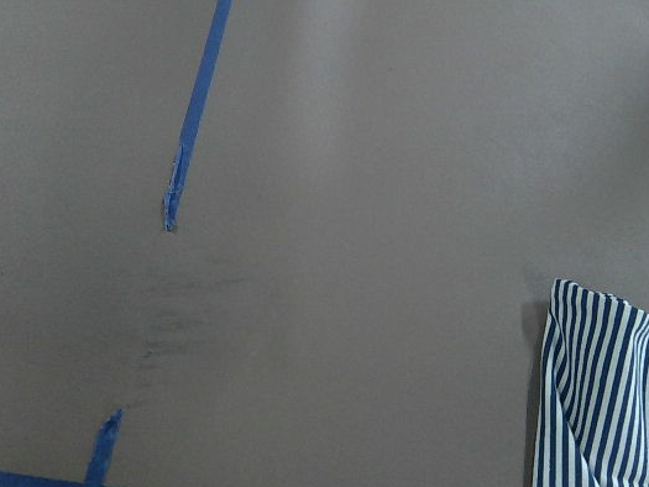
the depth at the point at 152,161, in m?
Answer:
0.358 meters
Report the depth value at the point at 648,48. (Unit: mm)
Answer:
412 millimeters
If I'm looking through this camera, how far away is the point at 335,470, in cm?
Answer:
29.3 centimeters
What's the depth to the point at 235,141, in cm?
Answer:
36.6 centimeters
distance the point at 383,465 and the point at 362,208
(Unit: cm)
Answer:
14.8 centimeters
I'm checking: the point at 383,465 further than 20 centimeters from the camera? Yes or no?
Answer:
yes
